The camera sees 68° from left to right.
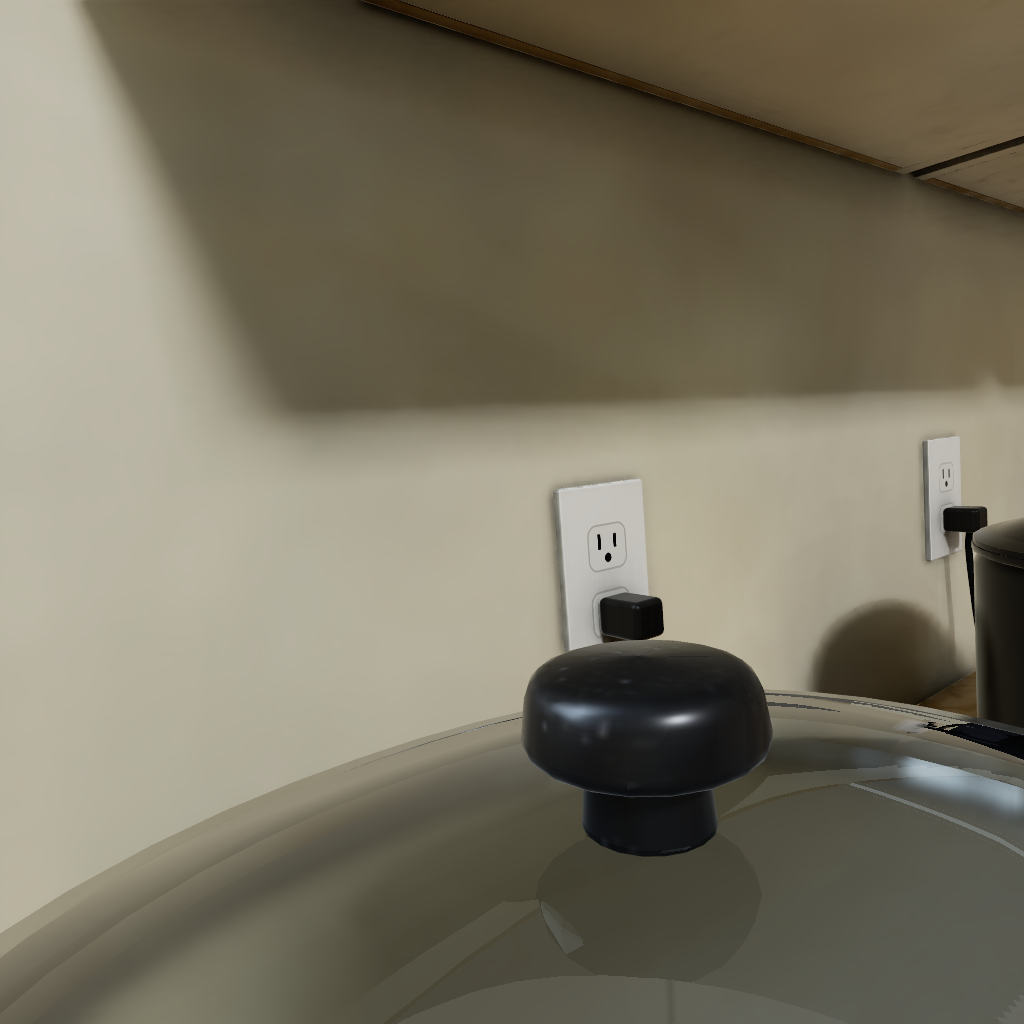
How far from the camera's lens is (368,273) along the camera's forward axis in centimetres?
35.7

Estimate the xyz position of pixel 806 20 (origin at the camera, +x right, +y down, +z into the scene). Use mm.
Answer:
(155, -259, 397)

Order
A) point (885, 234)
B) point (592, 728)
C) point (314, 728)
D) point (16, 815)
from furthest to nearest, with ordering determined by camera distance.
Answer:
1. point (885, 234)
2. point (314, 728)
3. point (16, 815)
4. point (592, 728)

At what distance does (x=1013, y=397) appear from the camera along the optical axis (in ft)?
2.758

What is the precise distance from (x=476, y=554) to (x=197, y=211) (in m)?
0.204

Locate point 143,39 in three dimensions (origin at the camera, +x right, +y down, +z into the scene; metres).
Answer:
(-0.145, -0.186, 0.296)

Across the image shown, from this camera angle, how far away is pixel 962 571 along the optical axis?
2.528ft

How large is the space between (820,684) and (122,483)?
0.534 m

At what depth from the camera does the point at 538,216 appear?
419mm

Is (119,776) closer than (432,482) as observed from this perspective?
Yes

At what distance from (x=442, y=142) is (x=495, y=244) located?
55 millimetres

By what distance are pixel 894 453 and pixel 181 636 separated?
0.613 meters

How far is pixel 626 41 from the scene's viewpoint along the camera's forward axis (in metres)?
0.404

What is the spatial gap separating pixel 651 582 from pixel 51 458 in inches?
13.28

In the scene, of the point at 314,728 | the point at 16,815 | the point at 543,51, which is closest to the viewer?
the point at 16,815

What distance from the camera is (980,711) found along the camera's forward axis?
0.476 metres

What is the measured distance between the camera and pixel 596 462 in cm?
45.1

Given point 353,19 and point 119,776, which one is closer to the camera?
point 119,776

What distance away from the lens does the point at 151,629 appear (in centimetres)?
30.3

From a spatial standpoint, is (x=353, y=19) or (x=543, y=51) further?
(x=543, y=51)

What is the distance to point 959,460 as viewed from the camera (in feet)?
2.446

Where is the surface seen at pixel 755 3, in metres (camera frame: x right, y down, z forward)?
(0.122, -0.255, 0.377)

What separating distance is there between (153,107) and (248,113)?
0.039 meters
